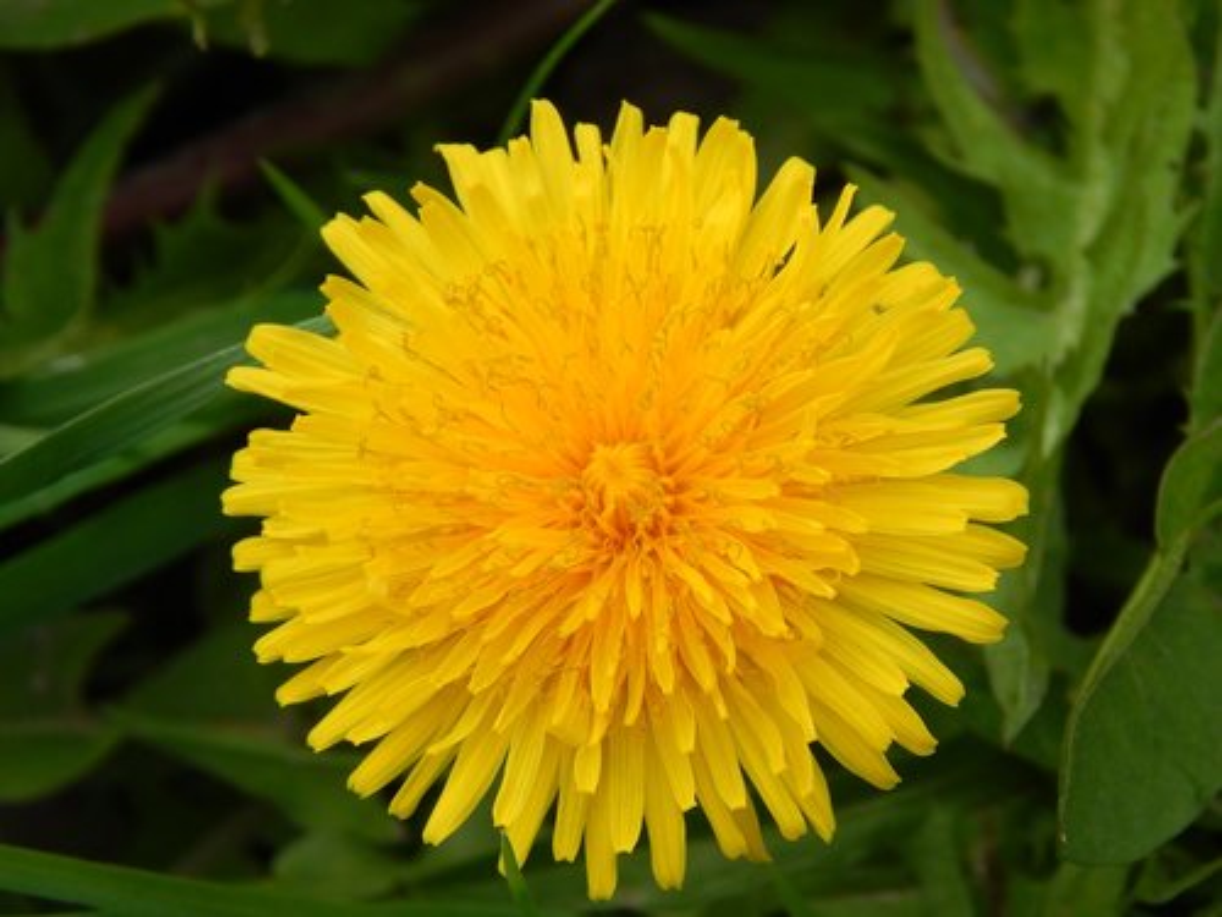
[request] What would you say the width of the flower disc is (centimetres)?
[reply] ~4.1 cm.
[request] Could you estimate how far the flower center is from the camera (centimetres)?
[reply] ~12.4 cm.
[request] Camera-to-flower disc range (centimetres)?
[reply] ~12.4 cm.
